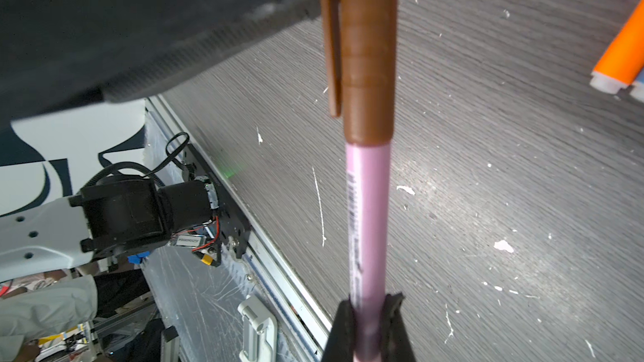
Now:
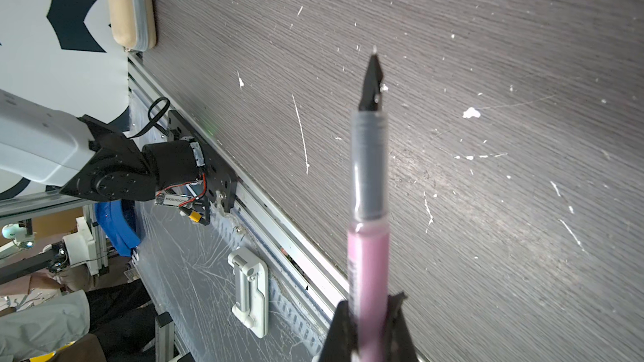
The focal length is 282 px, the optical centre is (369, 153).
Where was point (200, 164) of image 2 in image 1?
[214, 207]
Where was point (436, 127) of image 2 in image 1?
[464, 247]
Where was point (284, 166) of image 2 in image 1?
[300, 231]
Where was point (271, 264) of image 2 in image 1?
[281, 319]
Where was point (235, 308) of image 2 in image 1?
[243, 355]
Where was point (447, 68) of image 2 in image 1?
[480, 194]
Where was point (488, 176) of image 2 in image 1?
[517, 312]
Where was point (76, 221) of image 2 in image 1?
hidden
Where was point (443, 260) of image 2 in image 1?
out of view
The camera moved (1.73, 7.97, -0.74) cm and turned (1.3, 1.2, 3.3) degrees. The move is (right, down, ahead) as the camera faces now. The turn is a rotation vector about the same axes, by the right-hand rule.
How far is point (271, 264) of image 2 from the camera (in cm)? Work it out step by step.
Match in image 1: (281, 319)
Lens distortion: small, but non-square pixels can throw off triangulation
Depth ≈ 35.8 cm
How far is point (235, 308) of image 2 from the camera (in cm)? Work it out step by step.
Match in image 1: (243, 355)
Lens distortion: small, but non-square pixels can throw off triangulation
Depth ≈ 38.6 cm
